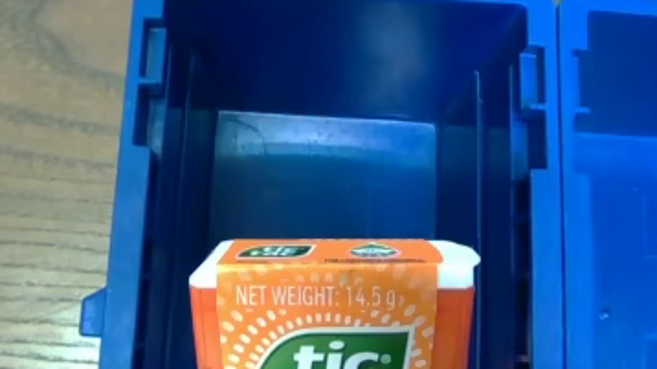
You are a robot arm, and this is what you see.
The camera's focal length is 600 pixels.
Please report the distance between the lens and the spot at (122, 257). approx. 12.4 cm
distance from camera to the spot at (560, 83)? approx. 13.7 cm
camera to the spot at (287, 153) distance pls approx. 21.2 cm
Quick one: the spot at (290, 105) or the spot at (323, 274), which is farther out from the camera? the spot at (290, 105)
